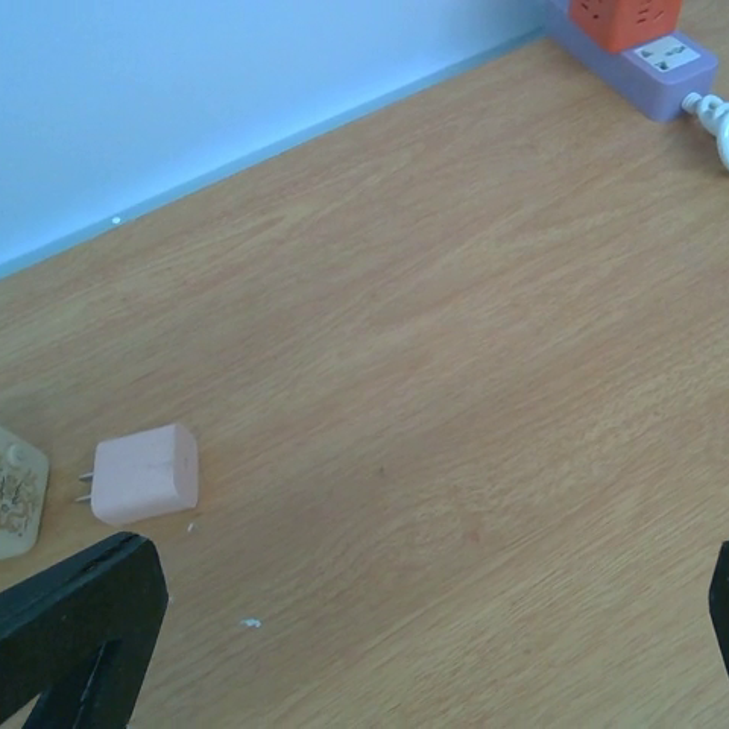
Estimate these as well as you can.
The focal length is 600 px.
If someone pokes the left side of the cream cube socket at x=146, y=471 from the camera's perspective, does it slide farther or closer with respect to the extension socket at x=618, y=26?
closer

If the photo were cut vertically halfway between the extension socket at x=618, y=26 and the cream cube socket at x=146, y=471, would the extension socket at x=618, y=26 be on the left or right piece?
right

